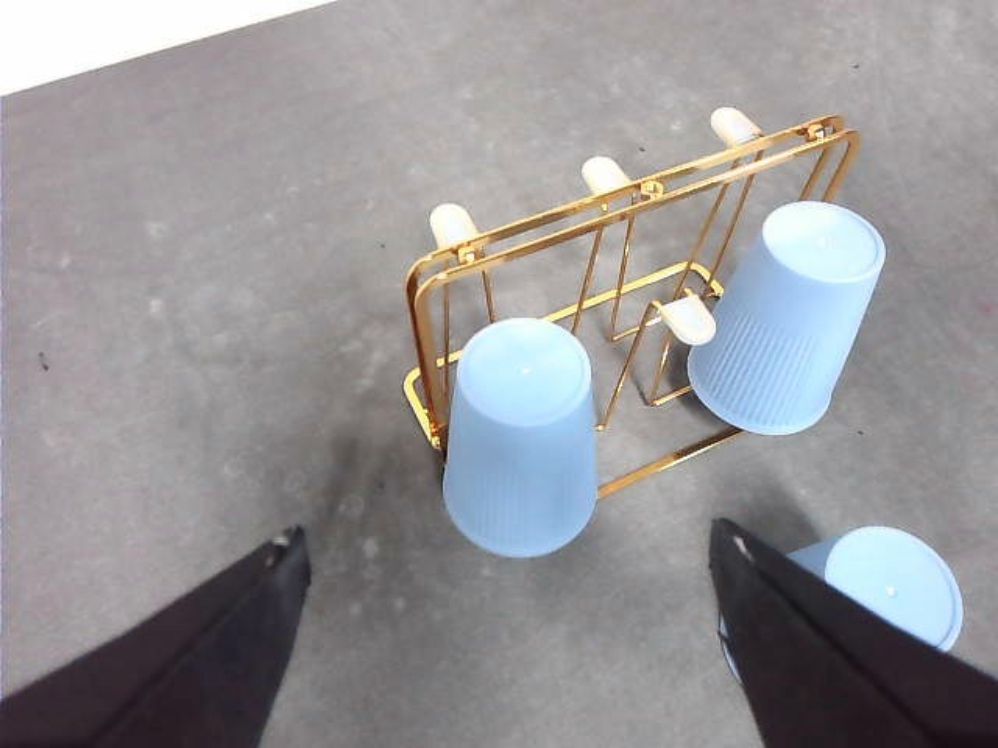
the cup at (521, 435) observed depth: 27.9 cm
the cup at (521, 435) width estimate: 6.4 cm
